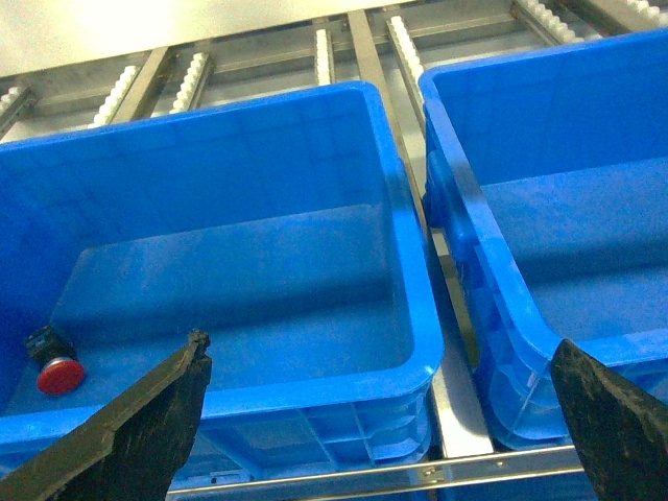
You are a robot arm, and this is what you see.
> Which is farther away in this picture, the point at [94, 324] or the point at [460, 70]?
the point at [94, 324]
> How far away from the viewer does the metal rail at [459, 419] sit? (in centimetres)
~34.2 cm
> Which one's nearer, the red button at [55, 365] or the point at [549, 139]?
the red button at [55, 365]
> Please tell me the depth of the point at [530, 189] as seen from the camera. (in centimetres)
~51.2 cm
